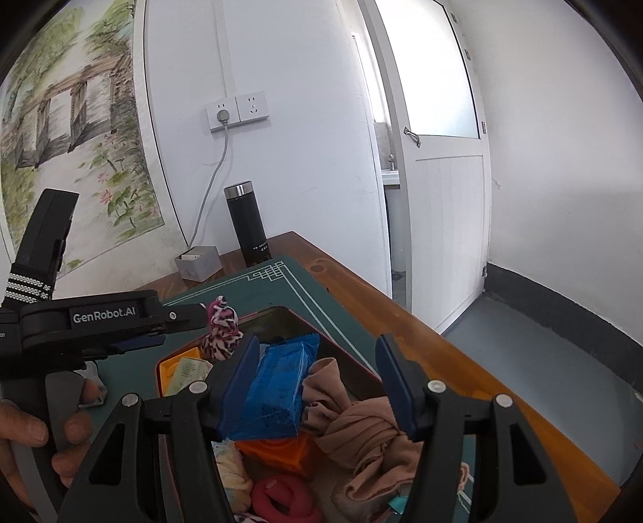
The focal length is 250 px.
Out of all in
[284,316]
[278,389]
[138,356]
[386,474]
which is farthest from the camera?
[138,356]

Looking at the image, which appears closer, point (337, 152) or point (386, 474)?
point (386, 474)

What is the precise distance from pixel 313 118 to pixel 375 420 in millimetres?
767

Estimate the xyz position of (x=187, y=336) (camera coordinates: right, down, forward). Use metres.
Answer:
(-0.211, 0.102, 0.355)

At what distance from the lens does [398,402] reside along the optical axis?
0.077 meters

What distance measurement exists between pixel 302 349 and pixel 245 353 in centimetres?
10.1

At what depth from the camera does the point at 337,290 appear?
40.8 cm

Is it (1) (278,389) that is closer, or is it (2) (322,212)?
(1) (278,389)

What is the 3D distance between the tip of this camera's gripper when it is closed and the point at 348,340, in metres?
0.179

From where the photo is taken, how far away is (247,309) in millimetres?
400

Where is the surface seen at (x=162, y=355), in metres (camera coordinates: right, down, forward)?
(-0.243, 0.127, 0.322)

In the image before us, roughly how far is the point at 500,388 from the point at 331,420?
188 mm

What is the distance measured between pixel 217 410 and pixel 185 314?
0.102m

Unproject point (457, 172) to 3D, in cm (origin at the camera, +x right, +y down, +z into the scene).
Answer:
(61.3, -44.2, 87.7)

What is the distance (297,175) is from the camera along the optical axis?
69.8 centimetres

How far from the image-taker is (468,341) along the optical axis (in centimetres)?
110.0

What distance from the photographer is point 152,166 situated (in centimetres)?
50.9

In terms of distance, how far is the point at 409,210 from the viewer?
2.495 ft

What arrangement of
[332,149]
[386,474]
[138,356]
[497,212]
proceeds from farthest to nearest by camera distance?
[497,212]
[332,149]
[138,356]
[386,474]

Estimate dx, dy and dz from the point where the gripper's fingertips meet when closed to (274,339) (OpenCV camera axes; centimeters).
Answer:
(-4.7, 3.5, 13.5)

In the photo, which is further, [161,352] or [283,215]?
[283,215]

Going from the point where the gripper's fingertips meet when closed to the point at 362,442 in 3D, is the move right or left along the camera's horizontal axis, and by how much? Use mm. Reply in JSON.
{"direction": "right", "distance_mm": 25}

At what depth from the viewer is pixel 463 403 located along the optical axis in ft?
0.218

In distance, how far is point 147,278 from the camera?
0.617 meters

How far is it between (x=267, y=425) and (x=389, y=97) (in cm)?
84.0

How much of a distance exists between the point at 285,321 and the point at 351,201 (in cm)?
61.0

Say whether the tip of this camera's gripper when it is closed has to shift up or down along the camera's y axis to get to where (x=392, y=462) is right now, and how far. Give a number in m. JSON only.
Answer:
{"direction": "down", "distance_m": 0.066}
